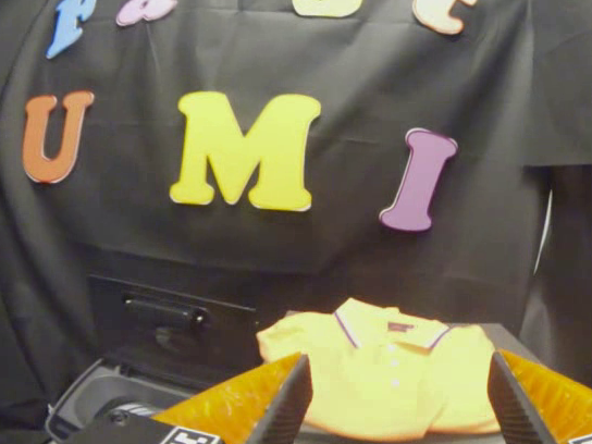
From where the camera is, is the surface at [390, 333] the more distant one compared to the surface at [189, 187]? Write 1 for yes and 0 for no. 0
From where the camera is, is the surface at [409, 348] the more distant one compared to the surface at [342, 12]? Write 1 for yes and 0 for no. 0
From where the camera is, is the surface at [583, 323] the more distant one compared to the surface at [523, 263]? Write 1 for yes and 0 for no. 0
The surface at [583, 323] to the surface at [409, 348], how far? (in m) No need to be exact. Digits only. 0.57
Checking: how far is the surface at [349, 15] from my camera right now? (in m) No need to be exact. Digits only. 0.74
